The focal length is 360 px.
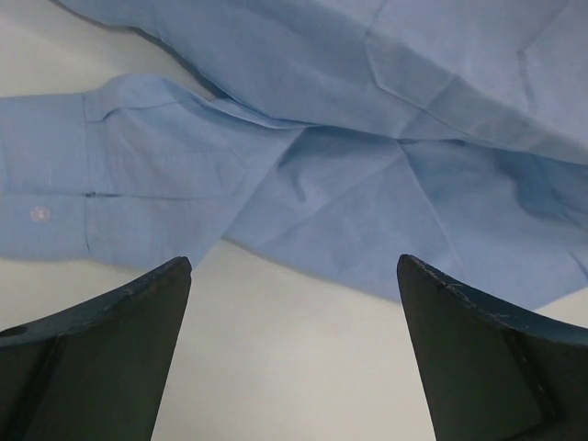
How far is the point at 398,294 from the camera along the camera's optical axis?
0.250m

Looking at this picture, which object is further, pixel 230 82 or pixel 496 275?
pixel 496 275

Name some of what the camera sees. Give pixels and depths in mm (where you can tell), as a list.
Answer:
- buttoned cuff (55,207): 228 mm
- shirt (386,138)

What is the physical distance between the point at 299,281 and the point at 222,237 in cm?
6.1

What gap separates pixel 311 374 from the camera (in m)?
0.245

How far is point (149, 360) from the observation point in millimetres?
106

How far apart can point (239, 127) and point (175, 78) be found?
53 millimetres

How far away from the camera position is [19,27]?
22.5cm

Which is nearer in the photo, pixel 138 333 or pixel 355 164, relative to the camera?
pixel 138 333

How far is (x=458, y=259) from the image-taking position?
0.834ft

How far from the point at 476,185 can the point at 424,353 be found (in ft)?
0.581

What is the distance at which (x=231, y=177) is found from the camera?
0.238m

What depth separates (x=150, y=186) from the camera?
23.3 centimetres

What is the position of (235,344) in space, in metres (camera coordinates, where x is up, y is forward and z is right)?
(-0.086, 0.240, -0.043)

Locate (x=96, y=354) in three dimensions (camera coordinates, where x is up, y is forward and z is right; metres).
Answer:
(-0.031, 0.079, -0.046)

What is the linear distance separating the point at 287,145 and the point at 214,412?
18.9cm

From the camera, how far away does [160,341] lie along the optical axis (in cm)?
11.4
